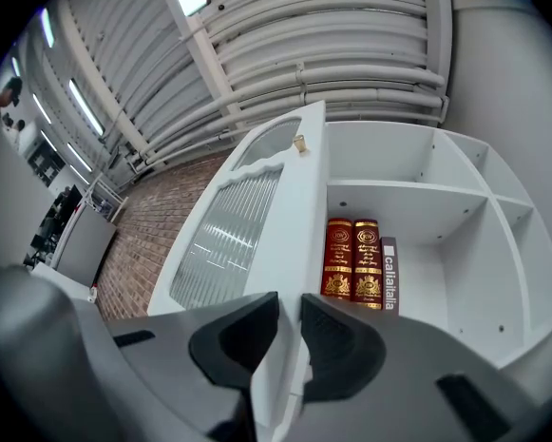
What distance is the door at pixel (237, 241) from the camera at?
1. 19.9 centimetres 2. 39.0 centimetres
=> 1
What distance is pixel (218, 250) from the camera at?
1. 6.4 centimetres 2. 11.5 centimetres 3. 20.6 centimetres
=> 3
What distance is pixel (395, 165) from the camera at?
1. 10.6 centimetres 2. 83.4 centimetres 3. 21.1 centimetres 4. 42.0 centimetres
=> 4
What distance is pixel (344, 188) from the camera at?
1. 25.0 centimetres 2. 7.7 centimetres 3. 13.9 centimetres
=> 1
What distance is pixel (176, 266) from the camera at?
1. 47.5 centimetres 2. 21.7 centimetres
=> 2
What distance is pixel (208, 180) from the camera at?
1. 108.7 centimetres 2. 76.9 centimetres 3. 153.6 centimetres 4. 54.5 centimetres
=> 1
